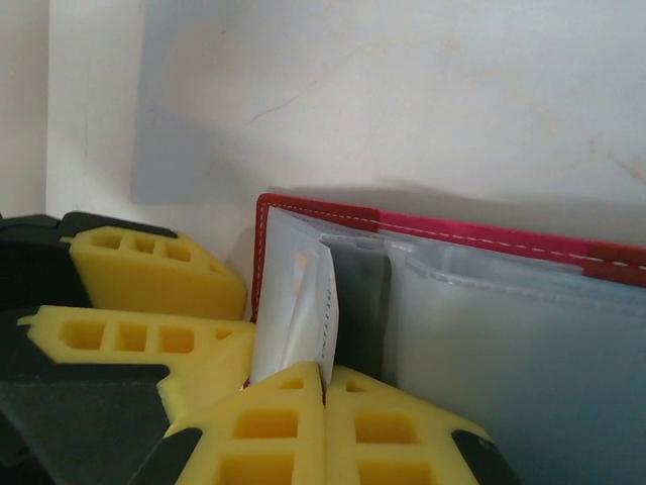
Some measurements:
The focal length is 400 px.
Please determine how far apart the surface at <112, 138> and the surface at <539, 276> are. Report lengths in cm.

28.7 centimetres.

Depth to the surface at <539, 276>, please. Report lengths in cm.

6.9 centimetres.

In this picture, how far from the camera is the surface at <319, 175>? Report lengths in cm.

11.9 centimetres.

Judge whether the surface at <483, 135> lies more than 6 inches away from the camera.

No.

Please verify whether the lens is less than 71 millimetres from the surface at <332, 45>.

No.

